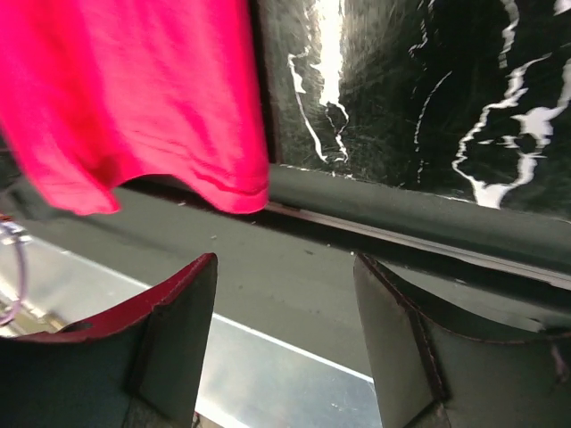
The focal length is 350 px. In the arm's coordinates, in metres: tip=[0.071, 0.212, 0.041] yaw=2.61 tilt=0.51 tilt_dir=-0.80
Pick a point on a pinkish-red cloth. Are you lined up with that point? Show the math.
Pinkish-red cloth: at (121, 89)
Going straight down, the gripper lands at: (323, 208)
Gap right in the picture ~ -0.095 m
Gap up in the picture ~ 0.052 m
Picture right, in the arm's axes = (cos(yaw), sin(yaw)) = (cos(2.61), sin(2.61)) = (-0.862, 0.507)
Picture up, in the arm's axes = (-sin(yaw), cos(yaw)) = (-0.507, -0.862)
Move = gap right * picture right + gap up * picture up = -0.095 * (-0.862, 0.507) + 0.052 * (-0.507, -0.862) = (0.056, -0.093) m
Target = tip + move = (0.071, 0.212) + (0.056, -0.093) = (0.127, 0.119) m
Distance to move = sqrt(0.056**2 + (-0.093)**2) = 0.109 m
Lined up (within 0.02 m)? 0.109 >= 0.02, so no
